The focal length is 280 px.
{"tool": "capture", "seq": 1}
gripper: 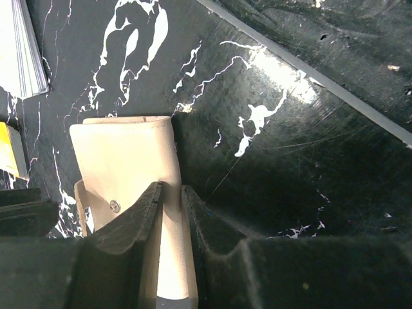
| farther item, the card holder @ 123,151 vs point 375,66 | the card holder @ 123,151 |
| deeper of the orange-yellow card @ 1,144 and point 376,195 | the orange-yellow card @ 1,144 |
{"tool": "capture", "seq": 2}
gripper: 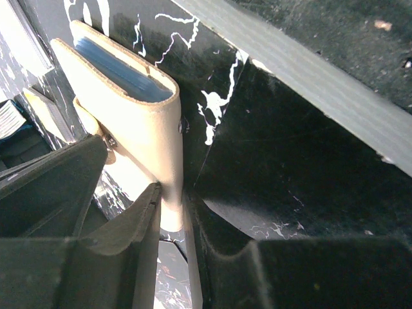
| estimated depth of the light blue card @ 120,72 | 0.115 m |
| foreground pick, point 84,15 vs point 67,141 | point 84,15 |
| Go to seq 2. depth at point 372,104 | 0.071 m |
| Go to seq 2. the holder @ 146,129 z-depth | 0.107 m |
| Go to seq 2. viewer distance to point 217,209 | 0.136 m |
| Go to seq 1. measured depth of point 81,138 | 0.164 m |
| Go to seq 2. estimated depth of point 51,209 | 0.125 m |
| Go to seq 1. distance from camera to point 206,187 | 0.144 m |
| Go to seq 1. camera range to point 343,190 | 0.109 m |
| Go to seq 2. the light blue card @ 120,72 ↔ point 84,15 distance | 0.038 m |
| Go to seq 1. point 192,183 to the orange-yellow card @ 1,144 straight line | 0.231 m |
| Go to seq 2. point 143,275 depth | 0.081 m |
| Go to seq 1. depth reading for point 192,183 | 0.149 m |
